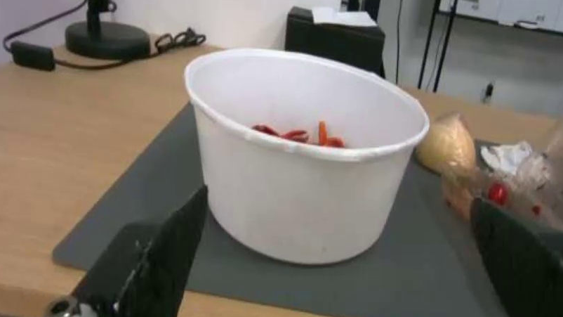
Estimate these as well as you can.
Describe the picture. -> A white tub with some red and orange items inside sits on a dark grey mat on a wooden table, with clear plastic bags to its right and a black gripper's fingers open in the foreground.
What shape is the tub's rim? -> Round, looking oval from this angle
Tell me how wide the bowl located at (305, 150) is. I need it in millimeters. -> From the image, the width of the bowl located at (305, 150) is estimated at 171 millimetres.
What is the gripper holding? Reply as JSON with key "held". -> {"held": null}
